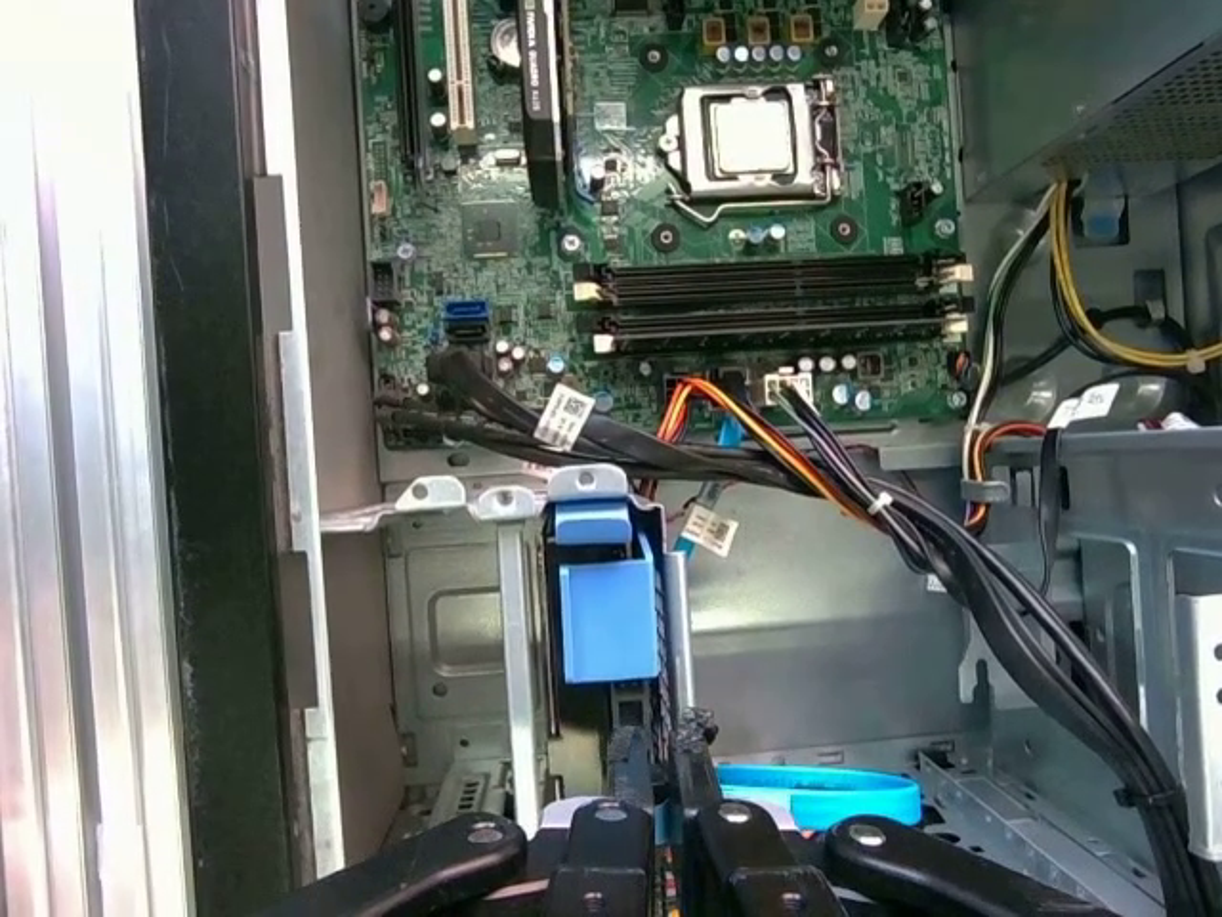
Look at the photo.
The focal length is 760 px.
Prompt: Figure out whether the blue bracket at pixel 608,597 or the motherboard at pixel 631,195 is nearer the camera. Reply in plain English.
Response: Between the motherboard at pixel 631,195 and the blue bracket at pixel 608,597, the one closer to the camera is the blue bracket.

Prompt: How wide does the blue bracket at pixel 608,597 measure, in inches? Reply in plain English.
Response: In reality, the blue bracket at pixel 608,597 is 0.9 in wide.

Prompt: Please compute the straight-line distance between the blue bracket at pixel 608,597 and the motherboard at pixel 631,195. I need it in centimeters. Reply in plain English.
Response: The blue bracket at pixel 608,597 and the motherboard at pixel 631,195 are 19.8 cm apart.

